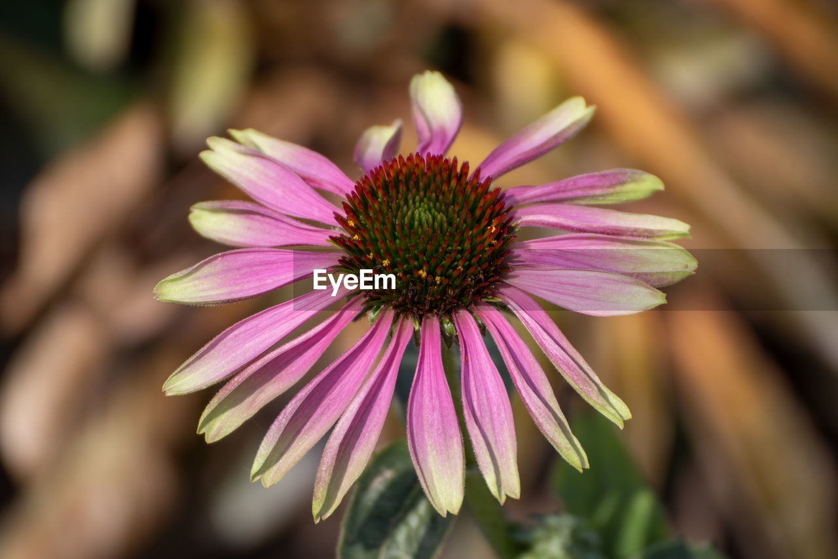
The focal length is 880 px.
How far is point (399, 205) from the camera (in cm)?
17.3
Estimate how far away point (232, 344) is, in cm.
14.7
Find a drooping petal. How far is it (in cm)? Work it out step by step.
Pixel: (359, 429)
Edges: (315, 521), (410, 322)
Size in pixels = sqrt((410 - 315)**2 + (521 - 322)**2) = 221 px
Actual size ~ 3.5 cm
Depth = focal length * actual size / size in pixels = 880 * 3.5 / 221 = 13.9 cm
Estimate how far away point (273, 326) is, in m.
0.152
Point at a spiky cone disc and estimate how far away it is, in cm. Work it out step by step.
Pixel: (427, 234)
Edges: (336, 214), (509, 253)
Size in pixels = sqrt((509 - 336)**2 + (253 - 214)**2) = 177 px
Actual size ~ 3.4 cm
Depth = focal length * actual size / size in pixels = 880 * 3.4 / 177 = 16.9 cm
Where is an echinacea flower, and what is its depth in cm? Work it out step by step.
Pixel: (424, 302)
Edges: (164, 386), (684, 235)
Size in pixels = sqrt((684 - 164)**2 + (386 - 235)**2) = 541 px
Actual size ~ 9.7 cm
Depth = focal length * actual size / size in pixels = 880 * 9.7 / 541 = 15.8 cm
